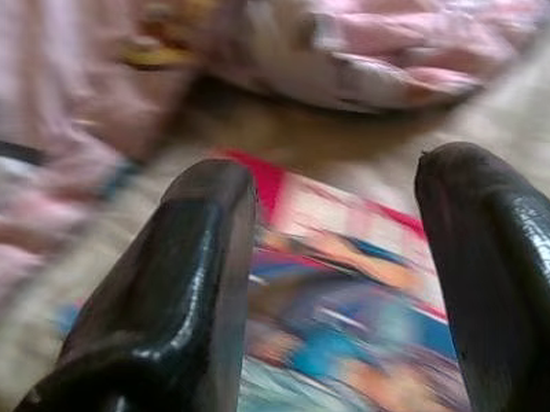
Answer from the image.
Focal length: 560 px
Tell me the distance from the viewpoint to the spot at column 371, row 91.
13.3 inches
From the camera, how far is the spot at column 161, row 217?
2.9 inches
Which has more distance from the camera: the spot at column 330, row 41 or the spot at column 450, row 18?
the spot at column 450, row 18
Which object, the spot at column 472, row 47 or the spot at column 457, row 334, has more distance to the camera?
the spot at column 472, row 47
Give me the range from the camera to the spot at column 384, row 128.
14.1 inches
